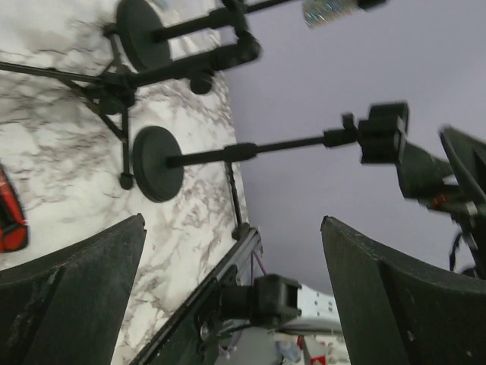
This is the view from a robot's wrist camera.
fingertips—the glitter microphone distance? Use a full sentence.
The glitter microphone is located 14.1 inches from the end effector's fingertips.
How far would my fingertips travel in a straight line to get to the red box cutter? Use a full sentence.
The straight-line distance between the gripper tips and the red box cutter is 7.2 inches.
The stand @ (159, 161) sideways from the fingers: how far? Use a full sentence.
The sideways correction needed to align the end effector with the stand @ (159, 161) is 4.4 inches left.
Along the approach direction, how far must the gripper still advance to reach the stand @ (159, 161)? Use a full sentence.
The forward distance from the fingertips along the gripper's pointing direction to the stand @ (159, 161) is 8.2 inches.
